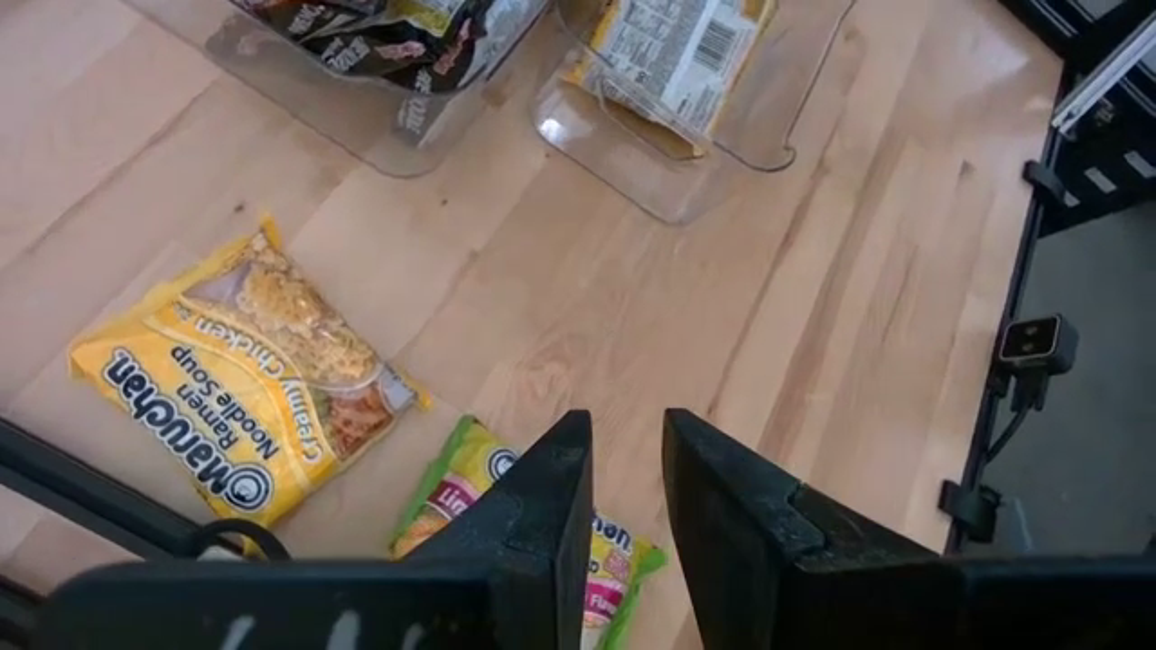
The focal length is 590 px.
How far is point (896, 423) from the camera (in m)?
0.464
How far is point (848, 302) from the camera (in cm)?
47.6
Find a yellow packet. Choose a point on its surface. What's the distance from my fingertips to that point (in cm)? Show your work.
Where the fingertips would meet: at (636, 432), depth ≈ 11.0 cm
Yellow packet: at (244, 387), depth ≈ 28.5 cm
Ahead = object depth - fingertip depth = 28.5 - 11.0 = 17.5 cm
Right of the fingertips ≈ -17.5 cm
Down from the fingertips ≈ 0.9 cm
Total distance = √(ahead² + right² + down²) = √(17.5² + (-17.5)² + 0.9²) = 24.8 cm
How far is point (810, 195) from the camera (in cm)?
49.0
